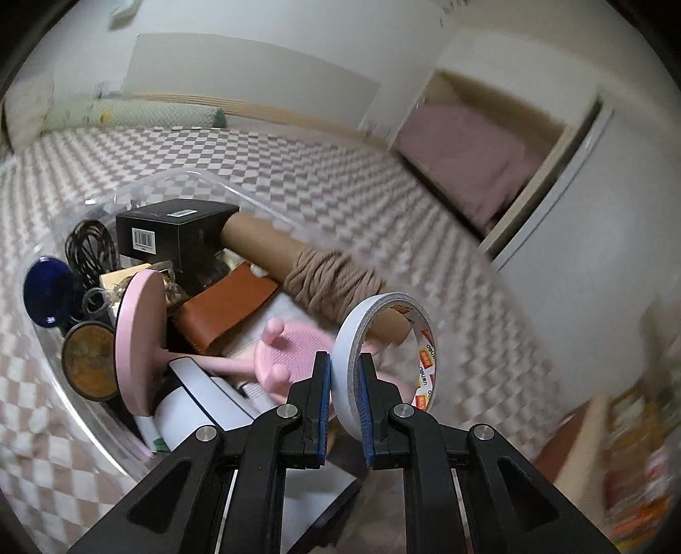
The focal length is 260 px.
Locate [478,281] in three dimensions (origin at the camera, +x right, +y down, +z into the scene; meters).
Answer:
(0.384, -0.029, 0.678)

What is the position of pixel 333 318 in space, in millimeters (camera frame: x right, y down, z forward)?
(-7, 19, 187)

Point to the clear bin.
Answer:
(84, 409)

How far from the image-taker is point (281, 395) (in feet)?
0.46

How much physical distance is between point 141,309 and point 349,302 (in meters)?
0.13

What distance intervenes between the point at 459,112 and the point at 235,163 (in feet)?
3.19

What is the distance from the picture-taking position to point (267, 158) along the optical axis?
2.350ft

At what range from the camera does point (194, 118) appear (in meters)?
0.71

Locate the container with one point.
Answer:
[107, 200]

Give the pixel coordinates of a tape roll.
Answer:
[362,336]

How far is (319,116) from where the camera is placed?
1.01 metres

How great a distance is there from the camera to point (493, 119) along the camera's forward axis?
0.80 m

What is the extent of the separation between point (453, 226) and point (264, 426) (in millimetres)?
948

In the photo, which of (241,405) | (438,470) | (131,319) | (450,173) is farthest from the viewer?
(450,173)

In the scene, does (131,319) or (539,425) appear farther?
(539,425)

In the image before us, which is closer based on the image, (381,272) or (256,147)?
(381,272)

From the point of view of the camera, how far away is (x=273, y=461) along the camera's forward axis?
52mm

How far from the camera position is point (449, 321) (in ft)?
1.71

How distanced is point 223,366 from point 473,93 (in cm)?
147.6

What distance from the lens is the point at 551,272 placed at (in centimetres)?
61.0
